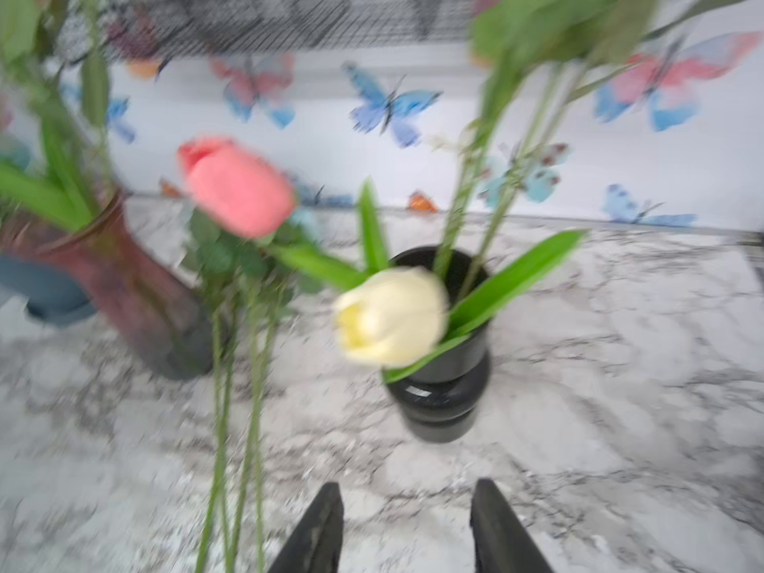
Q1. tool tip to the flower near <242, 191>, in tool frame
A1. left 6.5 centimetres / up 6.4 centimetres / forward 8.3 centimetres

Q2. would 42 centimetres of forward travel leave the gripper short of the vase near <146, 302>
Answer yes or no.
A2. no

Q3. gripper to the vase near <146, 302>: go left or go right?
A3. left

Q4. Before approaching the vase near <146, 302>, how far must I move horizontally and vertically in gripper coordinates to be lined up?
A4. left 26.1 centimetres / down 6.7 centimetres

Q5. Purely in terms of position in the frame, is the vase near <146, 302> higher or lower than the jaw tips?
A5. higher

